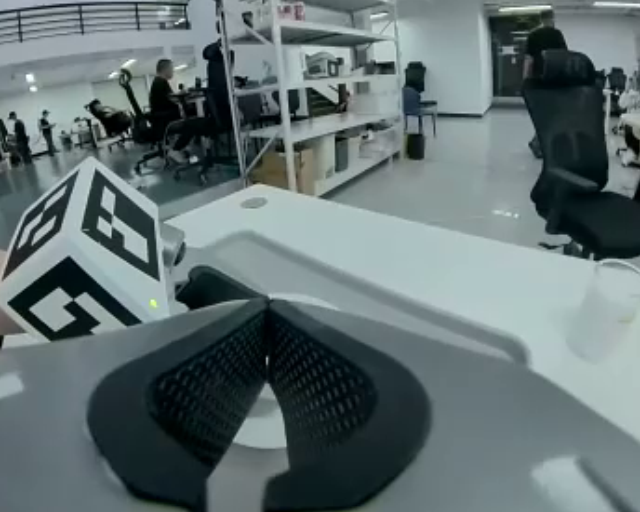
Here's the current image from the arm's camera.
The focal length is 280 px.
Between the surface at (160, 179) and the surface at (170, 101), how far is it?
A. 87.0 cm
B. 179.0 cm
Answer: A
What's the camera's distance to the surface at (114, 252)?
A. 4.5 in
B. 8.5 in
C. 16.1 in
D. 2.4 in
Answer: A
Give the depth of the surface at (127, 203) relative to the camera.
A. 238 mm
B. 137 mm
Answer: B
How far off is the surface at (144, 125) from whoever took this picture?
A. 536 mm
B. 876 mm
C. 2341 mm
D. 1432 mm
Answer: C
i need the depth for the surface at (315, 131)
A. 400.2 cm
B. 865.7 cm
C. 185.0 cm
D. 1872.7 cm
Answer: C
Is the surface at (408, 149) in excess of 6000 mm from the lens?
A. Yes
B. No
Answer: B
